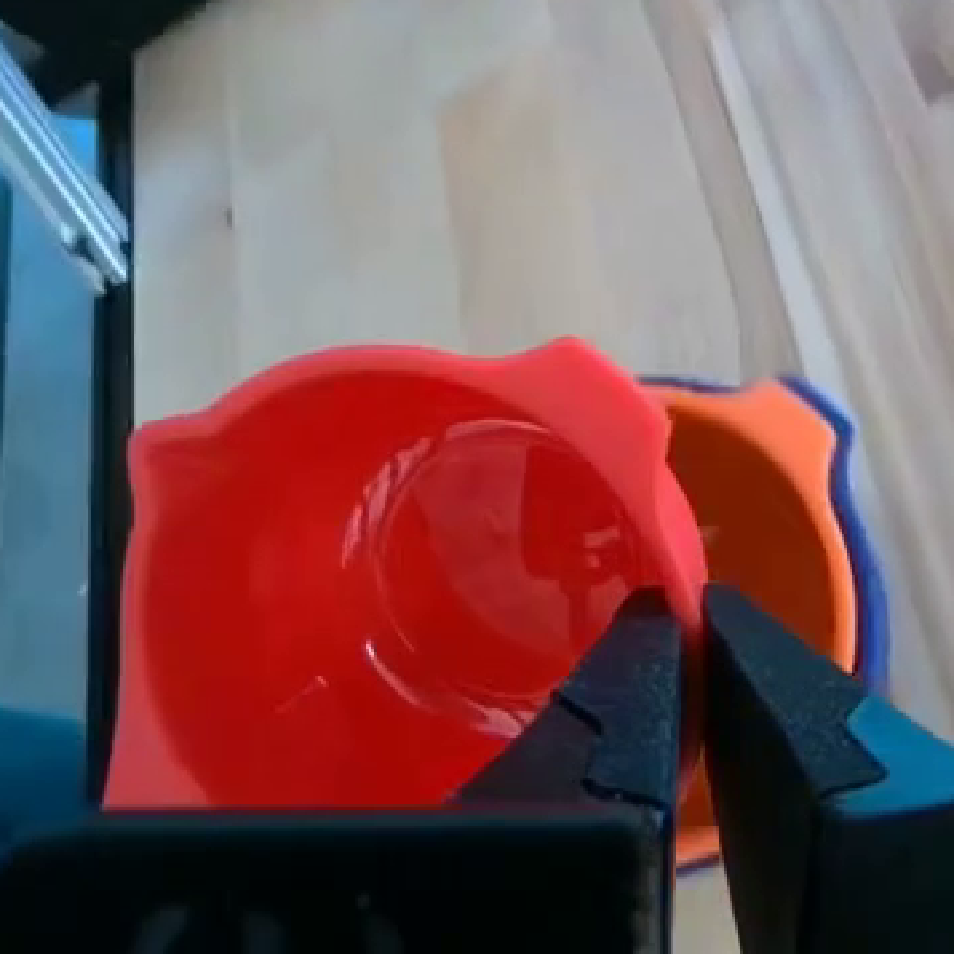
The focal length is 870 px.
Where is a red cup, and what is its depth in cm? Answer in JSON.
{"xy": [410, 514], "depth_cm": 13.3}
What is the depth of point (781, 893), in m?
0.069
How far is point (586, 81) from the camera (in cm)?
25.0
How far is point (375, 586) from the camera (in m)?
0.134
